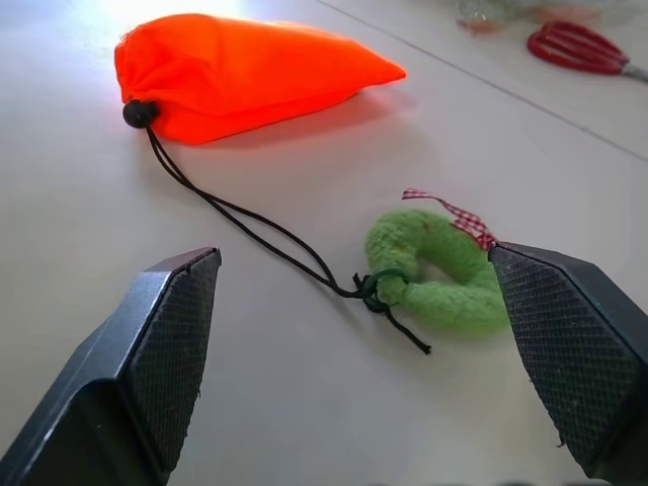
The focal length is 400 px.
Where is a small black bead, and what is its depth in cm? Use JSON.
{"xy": [140, 113], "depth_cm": 23.0}
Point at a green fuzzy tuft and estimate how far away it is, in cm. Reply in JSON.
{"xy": [467, 308], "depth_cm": 16.3}
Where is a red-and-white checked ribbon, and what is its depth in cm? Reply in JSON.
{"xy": [473, 228], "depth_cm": 19.4}
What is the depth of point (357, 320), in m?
0.174
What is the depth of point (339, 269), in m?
0.190
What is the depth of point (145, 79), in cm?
23.4
